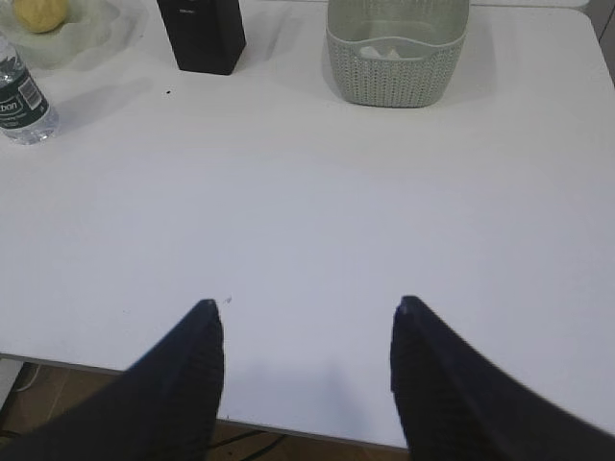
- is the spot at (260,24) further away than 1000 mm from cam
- No.
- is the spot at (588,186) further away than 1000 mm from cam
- No.
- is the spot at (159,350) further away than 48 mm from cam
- Yes.
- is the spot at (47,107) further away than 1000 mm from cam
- No.
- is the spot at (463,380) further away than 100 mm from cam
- No.
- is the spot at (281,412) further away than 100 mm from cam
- Yes.
